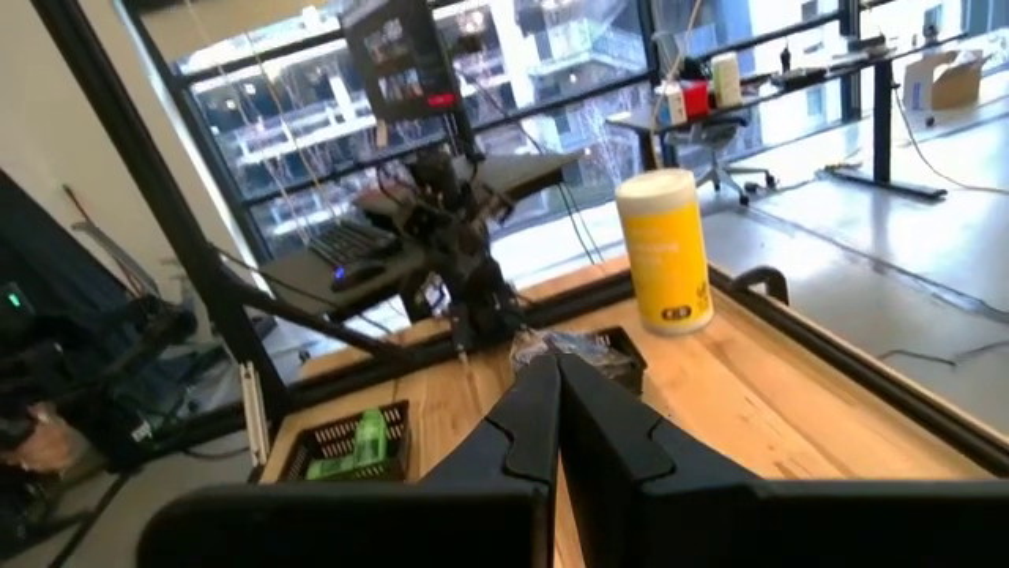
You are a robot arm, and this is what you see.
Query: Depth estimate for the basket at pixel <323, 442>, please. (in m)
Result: The basket at pixel <323, 442> sits 0.679 metres from the camera.
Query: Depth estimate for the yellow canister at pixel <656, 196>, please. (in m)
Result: The yellow canister at pixel <656, 196> sits 0.646 metres from the camera.
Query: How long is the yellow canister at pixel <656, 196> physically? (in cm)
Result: A ruler laid along the yellow canister at pixel <656, 196> would read about 22.6 centimetres.
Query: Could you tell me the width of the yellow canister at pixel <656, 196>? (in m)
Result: A grasp on the yellow canister at pixel <656, 196> requires a jaw opening of about 0.099 metres.
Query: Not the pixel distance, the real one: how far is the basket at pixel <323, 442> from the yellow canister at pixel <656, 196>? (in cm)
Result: The estimated distance from the yellow canister at pixel <656, 196> to the basket at pixel <323, 442> is 54.1 centimetres.
